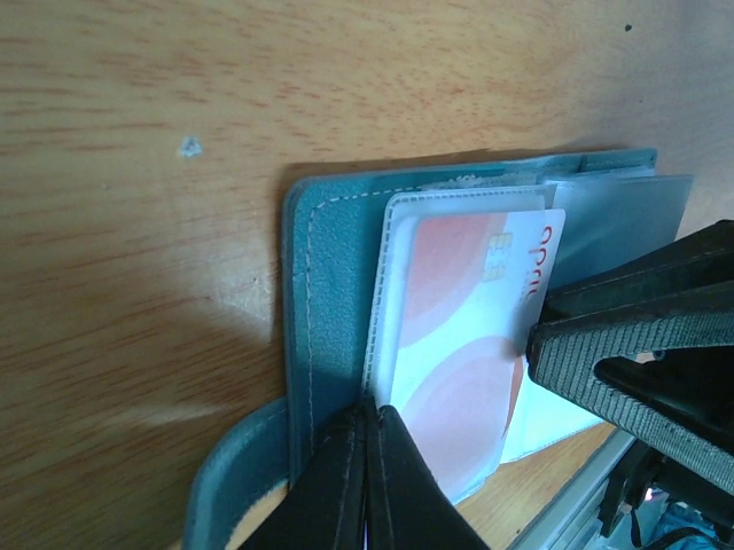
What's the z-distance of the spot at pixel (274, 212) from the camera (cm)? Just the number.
7.2
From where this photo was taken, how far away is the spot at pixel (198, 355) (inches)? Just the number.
2.8
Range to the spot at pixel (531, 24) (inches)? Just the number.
4.0
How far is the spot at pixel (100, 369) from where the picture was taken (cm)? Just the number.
6.2
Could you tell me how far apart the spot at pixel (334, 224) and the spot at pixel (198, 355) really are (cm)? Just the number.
3.1
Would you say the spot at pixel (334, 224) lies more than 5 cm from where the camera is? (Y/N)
Y
